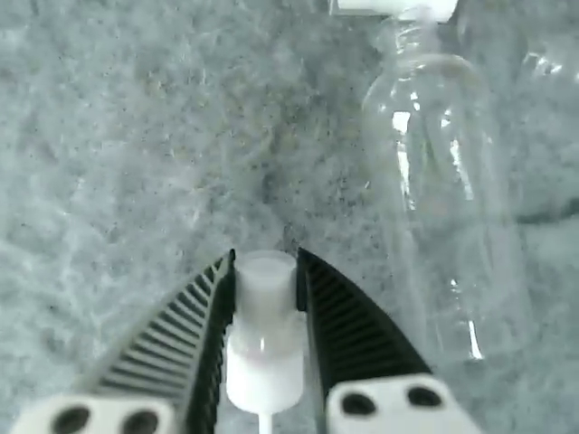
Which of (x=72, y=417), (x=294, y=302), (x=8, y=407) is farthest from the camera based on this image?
(x=8, y=407)

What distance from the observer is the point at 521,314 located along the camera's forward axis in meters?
0.157

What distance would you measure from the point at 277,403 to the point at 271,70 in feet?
0.382

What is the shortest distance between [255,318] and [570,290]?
0.121 meters

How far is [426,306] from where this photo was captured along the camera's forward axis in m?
0.159

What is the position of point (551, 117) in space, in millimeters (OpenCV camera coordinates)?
(94, -37, 147)

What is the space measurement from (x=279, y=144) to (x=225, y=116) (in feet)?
0.075

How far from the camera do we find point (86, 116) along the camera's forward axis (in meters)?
0.159

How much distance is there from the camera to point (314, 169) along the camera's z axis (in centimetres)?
15.6

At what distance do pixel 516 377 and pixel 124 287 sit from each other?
16.1 cm

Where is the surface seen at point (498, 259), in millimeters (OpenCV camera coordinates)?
(80, 15, 155)

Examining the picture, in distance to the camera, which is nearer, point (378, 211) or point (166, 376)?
point (166, 376)

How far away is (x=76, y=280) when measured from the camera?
16.8cm

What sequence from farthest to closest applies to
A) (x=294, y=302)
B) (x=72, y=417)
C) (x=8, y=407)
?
(x=8, y=407)
(x=294, y=302)
(x=72, y=417)

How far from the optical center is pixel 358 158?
15.4 centimetres

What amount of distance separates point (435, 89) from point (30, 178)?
0.160 meters

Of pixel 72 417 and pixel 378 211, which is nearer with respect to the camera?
pixel 72 417

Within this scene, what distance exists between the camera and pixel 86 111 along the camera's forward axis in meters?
0.159

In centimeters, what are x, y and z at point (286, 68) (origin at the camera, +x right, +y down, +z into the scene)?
(-0.1, -5.6, 15.1)

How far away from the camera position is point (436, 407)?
7.4 cm

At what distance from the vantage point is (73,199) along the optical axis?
0.164 metres

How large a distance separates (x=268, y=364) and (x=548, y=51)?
0.144 m
